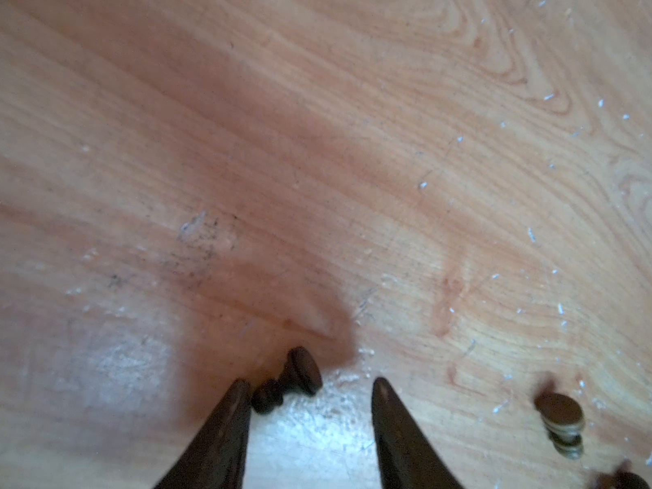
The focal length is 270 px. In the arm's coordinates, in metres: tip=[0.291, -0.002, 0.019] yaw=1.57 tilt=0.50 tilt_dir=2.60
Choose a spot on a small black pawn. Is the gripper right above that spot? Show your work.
Small black pawn: at (302, 370)
Going straight down, the gripper lands at: (309, 391)
Error right in the image ≈ -0.002 m
Error up in the image ≈ 0.008 m
Image right, in the arm's axes = (cos(yaw), sin(yaw)) = (cos(1.57), sin(1.57)) = (0.001, 1.000)
Image up, in the arm's axes = (-sin(yaw), cos(yaw)) = (-1.000, 0.001)
Move = error right * image right + error up * image up = -0.002 * (0.001, 1.000) + 0.008 * (-1.000, 0.001) = (-0.008, -0.002) m
Goal = tip + move = (0.291, -0.002) + (-0.008, -0.002) = (0.283, -0.004) m
Distance to move = sqrt((-0.008)^2 + (-0.002)^2) = 0.008 m
Lined up (within 0.02 m)? 0.008 < 0.02, so yes
